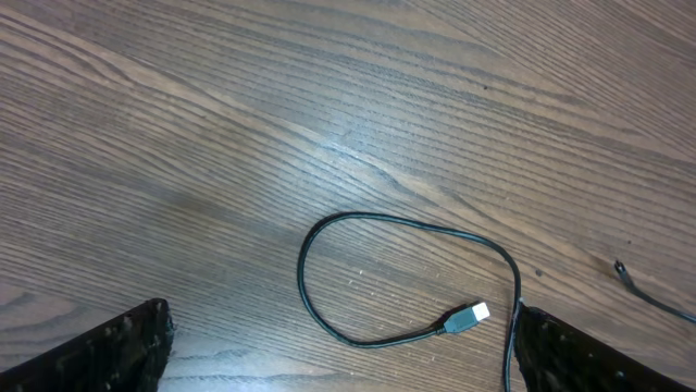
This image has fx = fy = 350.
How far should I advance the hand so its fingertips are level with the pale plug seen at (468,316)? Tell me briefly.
Roughly 148 mm ahead of the tips.

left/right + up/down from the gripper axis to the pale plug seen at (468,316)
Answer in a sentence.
In gripper coordinates, pointing the fingers straight at the pale plug seen at (468,316) calls for a shift of 99 mm to the right and 145 mm down.

